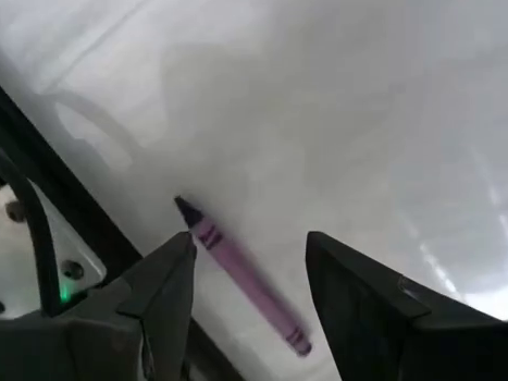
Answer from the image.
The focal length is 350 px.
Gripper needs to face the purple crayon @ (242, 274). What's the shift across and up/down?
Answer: To face the purple crayon @ (242, 274) head-on, the hand should translate 0.000 m to the left and 0.027 m down.
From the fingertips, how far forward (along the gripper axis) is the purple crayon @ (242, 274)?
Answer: In the gripper's forward direction, the gap from the tips to the purple crayon @ (242, 274) measures 0.027 m.
